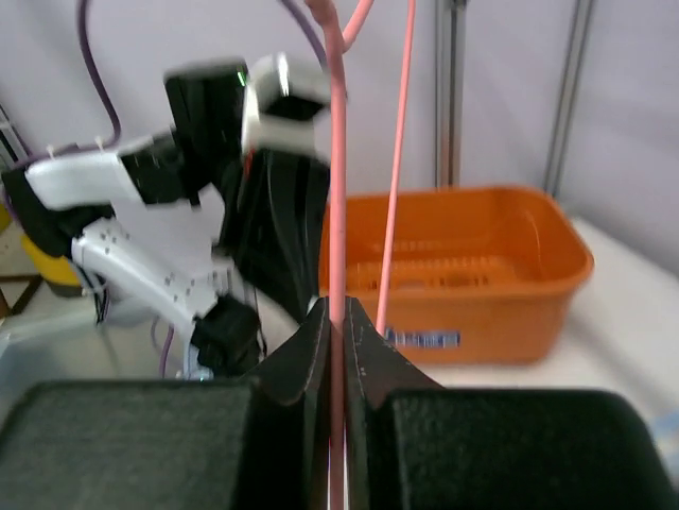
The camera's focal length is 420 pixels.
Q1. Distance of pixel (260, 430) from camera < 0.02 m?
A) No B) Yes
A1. A

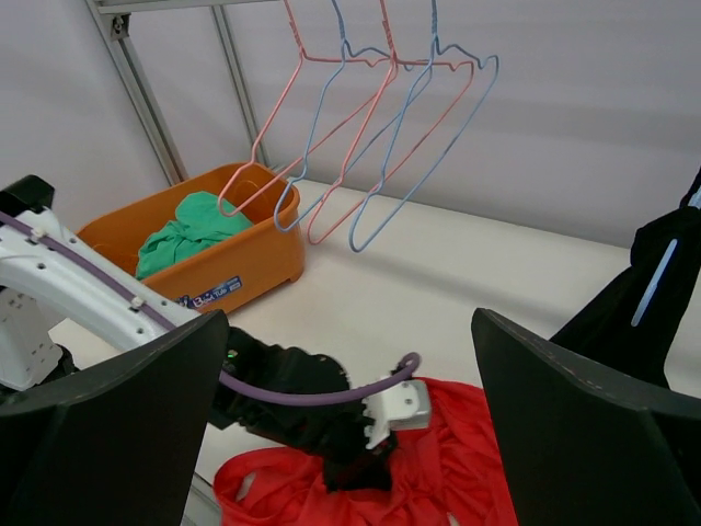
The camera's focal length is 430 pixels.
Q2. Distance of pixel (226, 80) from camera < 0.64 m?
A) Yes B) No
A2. B

